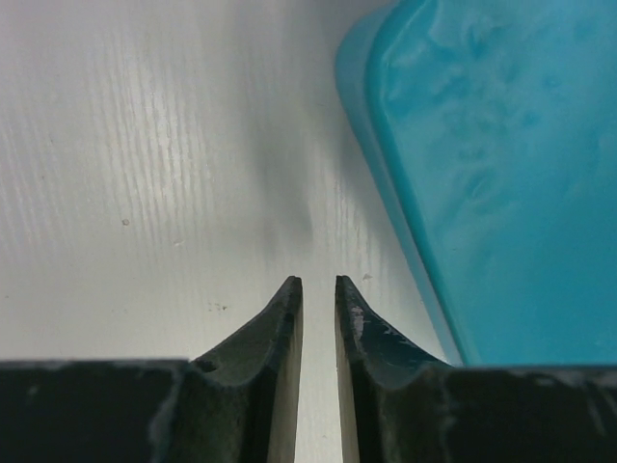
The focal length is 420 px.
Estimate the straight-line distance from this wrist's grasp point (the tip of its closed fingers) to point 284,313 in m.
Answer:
0.044

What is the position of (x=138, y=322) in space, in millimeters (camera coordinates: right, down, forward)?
(-73, 39, 181)

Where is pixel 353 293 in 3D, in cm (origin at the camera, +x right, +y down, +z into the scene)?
(1.3, 1.8, 12.3)

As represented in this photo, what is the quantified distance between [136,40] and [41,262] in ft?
0.306

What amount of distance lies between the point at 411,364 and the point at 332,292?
0.112 metres

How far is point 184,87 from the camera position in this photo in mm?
150

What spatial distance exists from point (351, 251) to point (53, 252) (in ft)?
0.391

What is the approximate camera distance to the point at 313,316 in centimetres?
19.0

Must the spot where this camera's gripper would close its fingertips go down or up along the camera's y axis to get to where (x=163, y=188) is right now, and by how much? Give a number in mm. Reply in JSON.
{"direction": "up", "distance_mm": 36}

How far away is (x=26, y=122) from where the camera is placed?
0.485ft

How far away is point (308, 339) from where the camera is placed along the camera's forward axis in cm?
19.4

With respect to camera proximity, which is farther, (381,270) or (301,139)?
(381,270)

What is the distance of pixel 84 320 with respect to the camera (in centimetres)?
17.7

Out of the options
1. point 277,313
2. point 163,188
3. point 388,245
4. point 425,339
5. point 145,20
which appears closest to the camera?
point 277,313

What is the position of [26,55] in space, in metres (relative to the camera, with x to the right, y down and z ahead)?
(-0.093, -0.058, 0.141)

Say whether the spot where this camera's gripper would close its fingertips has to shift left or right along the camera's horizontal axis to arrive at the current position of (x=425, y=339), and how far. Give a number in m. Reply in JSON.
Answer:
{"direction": "right", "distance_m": 0.054}

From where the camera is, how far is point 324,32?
0.487 feet

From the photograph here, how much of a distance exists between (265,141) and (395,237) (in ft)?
0.227

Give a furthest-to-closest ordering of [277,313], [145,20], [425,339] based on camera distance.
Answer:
1. [425,339]
2. [145,20]
3. [277,313]

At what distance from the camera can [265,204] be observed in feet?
0.554

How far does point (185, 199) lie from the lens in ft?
0.539

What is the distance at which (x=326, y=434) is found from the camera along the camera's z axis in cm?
21.7

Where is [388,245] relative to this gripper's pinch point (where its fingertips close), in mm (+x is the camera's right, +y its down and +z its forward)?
(32, -13, 33)

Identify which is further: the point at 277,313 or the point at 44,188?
the point at 44,188

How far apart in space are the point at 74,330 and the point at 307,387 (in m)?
0.107

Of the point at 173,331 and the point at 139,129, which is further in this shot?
the point at 173,331

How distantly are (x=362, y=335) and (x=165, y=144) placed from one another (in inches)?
4.21
